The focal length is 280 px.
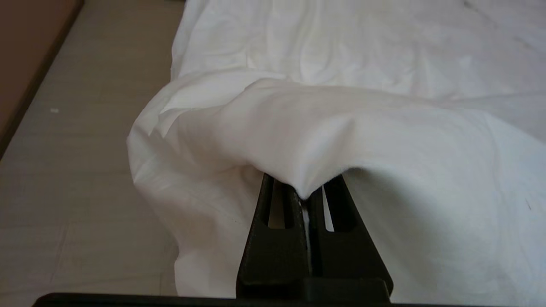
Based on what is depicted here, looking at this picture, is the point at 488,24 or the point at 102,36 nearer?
the point at 488,24

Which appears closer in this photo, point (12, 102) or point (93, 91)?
point (12, 102)

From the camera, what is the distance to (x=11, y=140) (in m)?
1.108

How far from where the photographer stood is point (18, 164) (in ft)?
3.439

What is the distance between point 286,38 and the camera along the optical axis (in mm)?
648

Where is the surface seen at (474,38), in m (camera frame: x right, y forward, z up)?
(0.607, 0.831, 0.361)

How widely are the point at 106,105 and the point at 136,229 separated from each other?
701 mm

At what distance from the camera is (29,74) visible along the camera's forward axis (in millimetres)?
1251

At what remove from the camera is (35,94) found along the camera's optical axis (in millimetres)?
1290

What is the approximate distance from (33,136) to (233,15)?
3.455 feet

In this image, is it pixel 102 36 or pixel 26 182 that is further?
pixel 102 36

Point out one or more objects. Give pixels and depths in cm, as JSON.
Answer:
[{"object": "floor", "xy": [76, 140], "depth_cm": 117.3}]

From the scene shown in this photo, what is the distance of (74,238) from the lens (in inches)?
36.29

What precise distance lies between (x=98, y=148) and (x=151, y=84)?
1.631 ft

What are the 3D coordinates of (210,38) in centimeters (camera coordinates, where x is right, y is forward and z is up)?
(-13.8, 60.9, 26.3)

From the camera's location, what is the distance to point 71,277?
0.849m

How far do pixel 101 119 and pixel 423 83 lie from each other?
130.9 centimetres

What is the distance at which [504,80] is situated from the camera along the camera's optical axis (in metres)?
0.679
